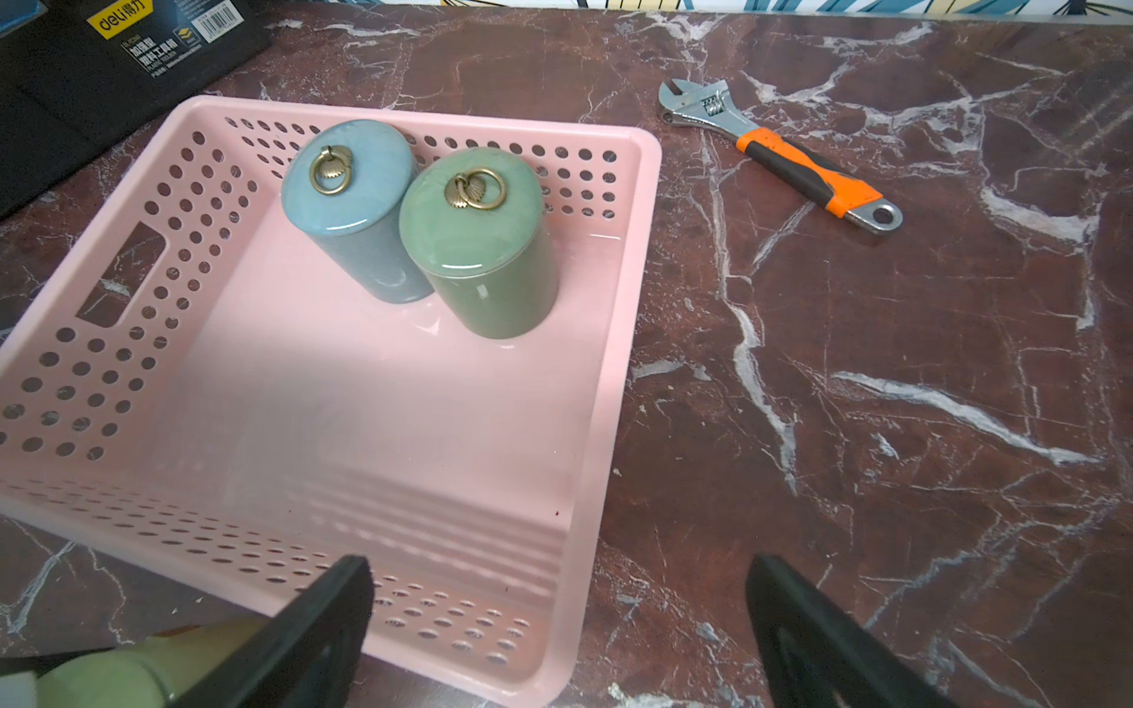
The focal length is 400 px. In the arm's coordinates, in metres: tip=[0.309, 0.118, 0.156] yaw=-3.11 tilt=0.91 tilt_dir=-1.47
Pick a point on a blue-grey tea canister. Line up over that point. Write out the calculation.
Blue-grey tea canister: at (348, 178)
Spot straight below the gripper: (574, 566)
Gap right in the image ~ -0.121 m
Gap up in the image ~ 0.176 m
Image right, in the arm's axes = (cos(yaw), sin(yaw)) = (cos(-3.11), sin(-3.11)) = (-1.000, -0.032)
Image up, in the arm's axes = (-sin(yaw), cos(yaw)) = (0.032, -1.000)
Move = gap right * image right + gap up * image up = -0.121 * (-1.000, -0.032) + 0.176 * (0.032, -1.000) = (0.127, -0.172) m
Goal = tip + move = (0.309, 0.118) + (0.127, -0.172) = (0.436, -0.054) m
Distance to move = sqrt(0.127**2 + (-0.172)**2) = 0.214 m
Lined up before the move (within 0.02 m)? 0.214 >= 0.02, so no
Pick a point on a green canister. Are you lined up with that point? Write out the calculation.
Green canister: at (474, 234)
Spot straight below the gripper: (574, 566)
Gap right in the image ~ -0.049 m
Gap up in the image ~ 0.140 m
Image right, in the arm's axes = (cos(yaw), sin(yaw)) = (cos(-3.11), sin(-3.11)) = (-1.000, -0.032)
Image up, in the arm's axes = (-sin(yaw), cos(yaw)) = (0.032, -1.000)
Move = gap right * image right + gap up * image up = -0.049 * (-1.000, -0.032) + 0.140 * (0.032, -1.000) = (0.053, -0.138) m
Goal = tip + move = (0.309, 0.118) + (0.053, -0.138) = (0.362, -0.020) m
Distance to move = sqrt(0.053**2 + (-0.138)**2) = 0.148 m
Lined up (within 0.02 m)? 0.148 >= 0.02, so no
